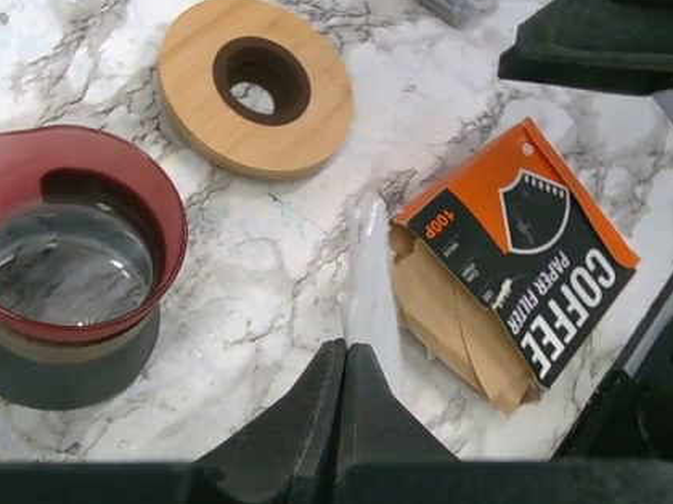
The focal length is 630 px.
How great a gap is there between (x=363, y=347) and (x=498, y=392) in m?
0.260

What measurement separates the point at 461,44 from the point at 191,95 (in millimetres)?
248

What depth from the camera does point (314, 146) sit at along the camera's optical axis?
1.271 feet

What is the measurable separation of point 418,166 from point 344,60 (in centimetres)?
9.2

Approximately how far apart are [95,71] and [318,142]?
134mm

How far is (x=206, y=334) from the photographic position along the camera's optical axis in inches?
13.73

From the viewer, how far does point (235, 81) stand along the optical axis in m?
0.404

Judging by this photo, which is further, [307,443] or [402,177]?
[402,177]

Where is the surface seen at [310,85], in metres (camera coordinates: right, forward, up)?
(-0.016, 0.401, 0.104)

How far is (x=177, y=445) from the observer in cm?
32.3

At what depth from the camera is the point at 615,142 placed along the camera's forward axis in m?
0.554

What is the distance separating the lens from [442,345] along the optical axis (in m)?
0.372

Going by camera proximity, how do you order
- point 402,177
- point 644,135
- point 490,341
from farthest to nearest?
1. point 644,135
2. point 402,177
3. point 490,341

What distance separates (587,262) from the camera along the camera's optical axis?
412mm

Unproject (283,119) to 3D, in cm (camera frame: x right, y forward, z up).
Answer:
(-3.1, 38.5, 7.9)

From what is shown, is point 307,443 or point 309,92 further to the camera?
point 309,92

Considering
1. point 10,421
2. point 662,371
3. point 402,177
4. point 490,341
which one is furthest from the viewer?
point 662,371

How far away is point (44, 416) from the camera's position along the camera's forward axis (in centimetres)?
30.5

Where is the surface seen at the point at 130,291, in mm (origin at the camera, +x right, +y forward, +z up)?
(-108, 338, -21)

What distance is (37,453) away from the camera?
298 mm

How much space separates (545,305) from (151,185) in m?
0.252

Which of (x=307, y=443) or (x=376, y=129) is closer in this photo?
(x=307, y=443)

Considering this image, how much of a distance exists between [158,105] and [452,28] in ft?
0.841
